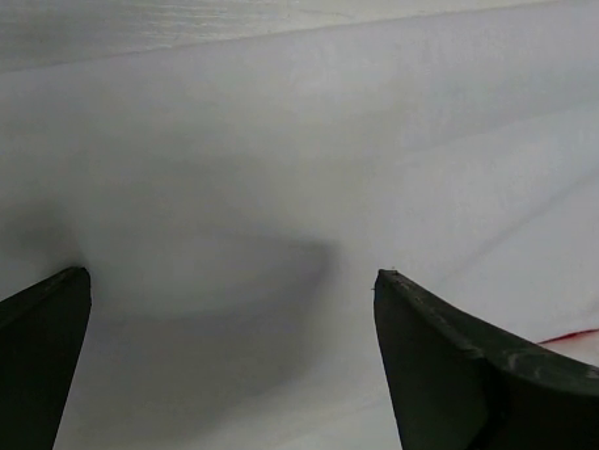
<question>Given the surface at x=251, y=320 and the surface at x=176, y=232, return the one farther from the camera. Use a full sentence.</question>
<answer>Comparing the surface at x=251, y=320 with the surface at x=176, y=232, the object at greater depth is the surface at x=251, y=320.</answer>
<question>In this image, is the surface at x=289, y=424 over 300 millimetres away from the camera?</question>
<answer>No</answer>
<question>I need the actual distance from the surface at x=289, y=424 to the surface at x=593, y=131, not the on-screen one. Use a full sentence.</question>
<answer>The estimated distance from the surface at x=593, y=131 to the surface at x=289, y=424 is 156 millimetres.</answer>
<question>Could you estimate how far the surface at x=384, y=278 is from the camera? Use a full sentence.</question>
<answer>The range from the camera to the surface at x=384, y=278 is 143 millimetres.</answer>
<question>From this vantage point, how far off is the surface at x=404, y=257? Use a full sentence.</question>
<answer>From the viewpoint of this photo, the surface at x=404, y=257 is 186 millimetres away.</answer>
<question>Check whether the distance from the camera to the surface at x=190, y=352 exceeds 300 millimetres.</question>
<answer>No</answer>
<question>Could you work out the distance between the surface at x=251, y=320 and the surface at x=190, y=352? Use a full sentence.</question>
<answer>The segment joining the surface at x=251, y=320 and the surface at x=190, y=352 has a length of 23 millimetres.</answer>
